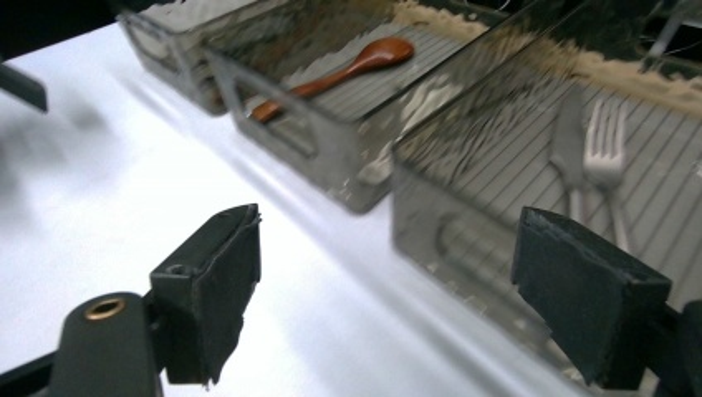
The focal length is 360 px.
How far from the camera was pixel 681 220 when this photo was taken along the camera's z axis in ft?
0.702

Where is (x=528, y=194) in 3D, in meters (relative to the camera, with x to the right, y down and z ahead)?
(0.117, -0.003, 0.235)

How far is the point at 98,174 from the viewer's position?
288 mm

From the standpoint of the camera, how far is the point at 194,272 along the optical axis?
62 millimetres

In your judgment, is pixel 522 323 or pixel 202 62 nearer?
pixel 522 323

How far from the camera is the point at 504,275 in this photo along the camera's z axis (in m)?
0.153

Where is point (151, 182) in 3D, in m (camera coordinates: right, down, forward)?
(-0.153, -0.012, 0.275)

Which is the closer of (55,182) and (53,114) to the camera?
(55,182)

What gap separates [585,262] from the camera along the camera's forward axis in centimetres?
7.1

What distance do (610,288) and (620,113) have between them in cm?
28.0

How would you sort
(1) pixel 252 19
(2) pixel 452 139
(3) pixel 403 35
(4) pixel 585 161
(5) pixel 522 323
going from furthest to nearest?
(3) pixel 403 35, (1) pixel 252 19, (4) pixel 585 161, (2) pixel 452 139, (5) pixel 522 323

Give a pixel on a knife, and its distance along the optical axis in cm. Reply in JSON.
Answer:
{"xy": [568, 141], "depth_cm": 25.9}

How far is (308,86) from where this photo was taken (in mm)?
324

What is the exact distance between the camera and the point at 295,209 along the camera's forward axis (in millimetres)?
245

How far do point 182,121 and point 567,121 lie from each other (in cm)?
32.2

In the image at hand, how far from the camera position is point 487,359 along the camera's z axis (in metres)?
0.173

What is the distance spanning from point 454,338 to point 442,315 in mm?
13

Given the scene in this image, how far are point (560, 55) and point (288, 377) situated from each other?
295mm
